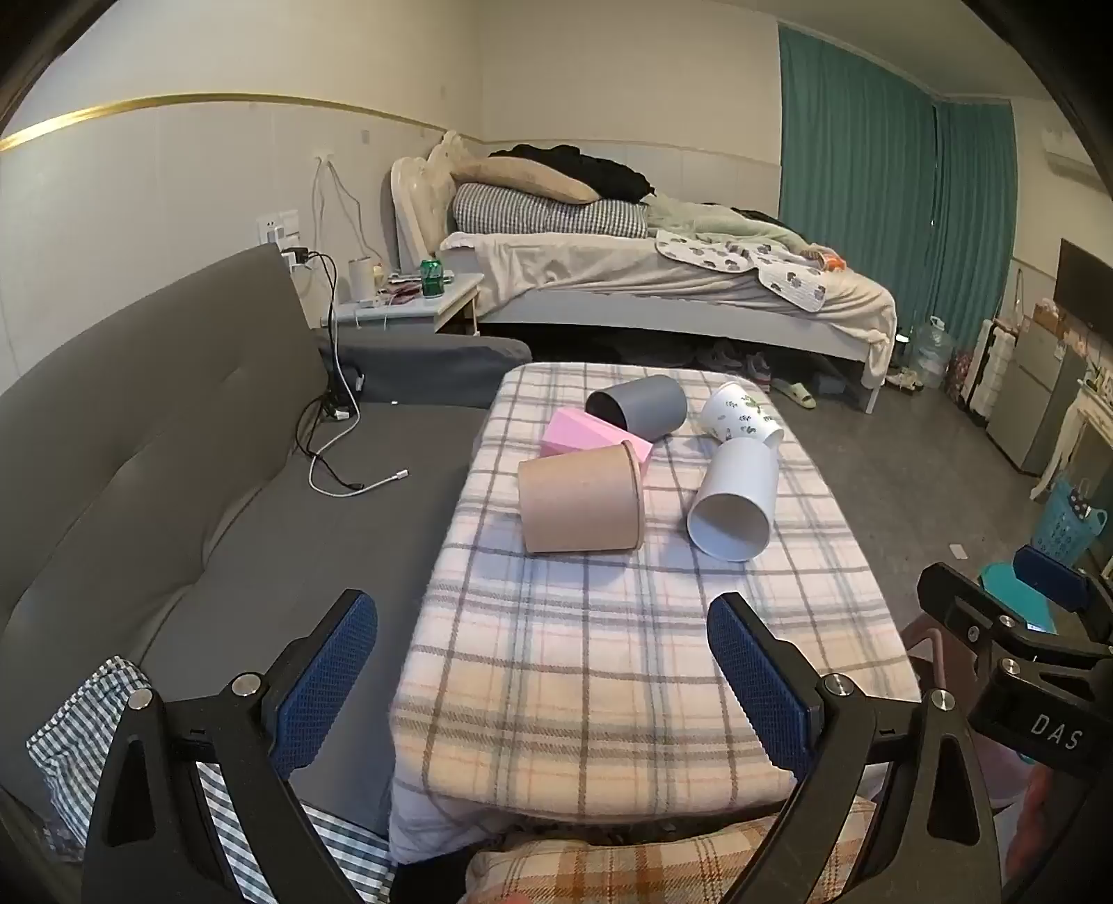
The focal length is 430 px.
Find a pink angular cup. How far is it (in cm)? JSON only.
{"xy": [592, 434], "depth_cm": 38.5}
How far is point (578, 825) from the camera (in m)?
0.196
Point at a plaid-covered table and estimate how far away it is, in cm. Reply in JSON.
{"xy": [626, 695], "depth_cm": 24.5}
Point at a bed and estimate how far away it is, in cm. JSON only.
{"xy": [661, 277], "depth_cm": 142.6}
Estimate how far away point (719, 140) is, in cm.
206.7
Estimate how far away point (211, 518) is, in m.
0.595
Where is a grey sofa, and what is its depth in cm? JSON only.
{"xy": [173, 452], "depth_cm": 51.8}
